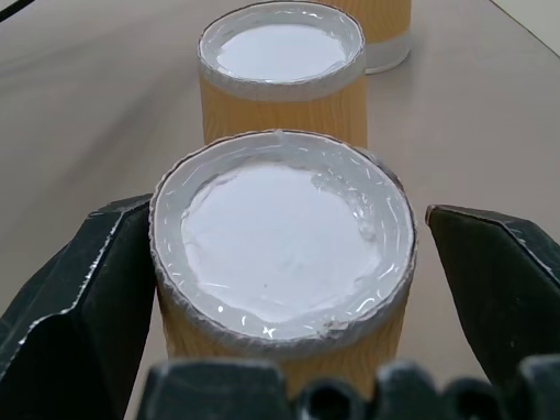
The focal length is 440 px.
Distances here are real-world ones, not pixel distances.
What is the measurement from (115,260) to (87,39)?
317 millimetres

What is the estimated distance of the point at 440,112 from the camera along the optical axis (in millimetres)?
252

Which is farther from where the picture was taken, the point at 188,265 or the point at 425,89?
the point at 425,89

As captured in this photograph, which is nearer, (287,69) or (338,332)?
(338,332)

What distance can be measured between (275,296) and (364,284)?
1.6cm

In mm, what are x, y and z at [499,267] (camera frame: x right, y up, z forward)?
(37, -10, 75)

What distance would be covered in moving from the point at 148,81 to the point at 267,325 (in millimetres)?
253

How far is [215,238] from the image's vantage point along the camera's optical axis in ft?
0.27

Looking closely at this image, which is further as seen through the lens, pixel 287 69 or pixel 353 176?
pixel 287 69

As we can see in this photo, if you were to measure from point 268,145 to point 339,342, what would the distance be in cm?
4.6

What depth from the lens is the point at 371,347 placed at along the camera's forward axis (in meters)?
0.07

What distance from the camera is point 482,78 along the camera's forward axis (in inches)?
10.72

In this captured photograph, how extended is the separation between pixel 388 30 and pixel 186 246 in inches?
8.37

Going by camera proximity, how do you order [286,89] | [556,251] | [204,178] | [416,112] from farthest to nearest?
[416,112] > [286,89] > [204,178] > [556,251]

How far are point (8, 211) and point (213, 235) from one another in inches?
7.13

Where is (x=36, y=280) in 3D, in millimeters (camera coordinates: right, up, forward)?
(-35, -10, 62)

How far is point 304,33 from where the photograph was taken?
0.467 ft

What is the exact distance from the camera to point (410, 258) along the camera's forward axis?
0.262 ft

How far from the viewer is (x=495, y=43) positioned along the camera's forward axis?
0.978 feet

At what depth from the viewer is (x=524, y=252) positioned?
6.9cm

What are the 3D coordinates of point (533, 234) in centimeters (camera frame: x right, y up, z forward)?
(4.2, -0.4, 7.3)

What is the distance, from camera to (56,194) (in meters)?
0.22

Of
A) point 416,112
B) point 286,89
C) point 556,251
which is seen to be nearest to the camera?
point 556,251
